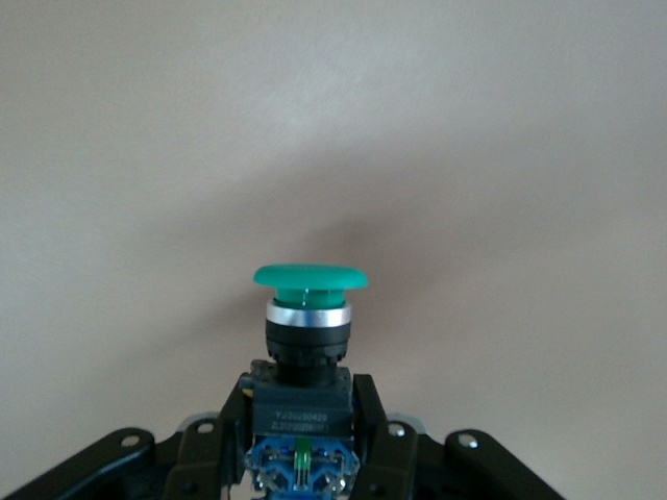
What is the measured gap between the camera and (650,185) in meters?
0.271

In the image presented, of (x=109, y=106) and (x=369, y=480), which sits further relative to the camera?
(x=109, y=106)

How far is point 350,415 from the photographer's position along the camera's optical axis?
12.7 centimetres

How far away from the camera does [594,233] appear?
0.279m

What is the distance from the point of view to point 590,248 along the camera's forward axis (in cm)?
28.1

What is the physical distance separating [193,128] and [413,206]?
0.501 ft

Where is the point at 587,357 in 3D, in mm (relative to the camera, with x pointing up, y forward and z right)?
(-81, 303, 190)

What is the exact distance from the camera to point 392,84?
0.253 m

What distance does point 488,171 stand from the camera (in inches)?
10.52

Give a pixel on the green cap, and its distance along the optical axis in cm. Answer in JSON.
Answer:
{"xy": [309, 277], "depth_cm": 13.4}

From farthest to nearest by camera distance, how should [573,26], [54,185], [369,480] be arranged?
[54,185]
[573,26]
[369,480]

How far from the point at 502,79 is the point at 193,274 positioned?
0.796 ft

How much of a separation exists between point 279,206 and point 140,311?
0.424 ft

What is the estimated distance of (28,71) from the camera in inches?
9.81

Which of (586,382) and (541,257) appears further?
(586,382)

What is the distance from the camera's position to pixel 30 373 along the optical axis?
30.2 cm

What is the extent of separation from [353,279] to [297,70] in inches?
6.66

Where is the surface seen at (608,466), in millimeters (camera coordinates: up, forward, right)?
(-177, 329, 224)
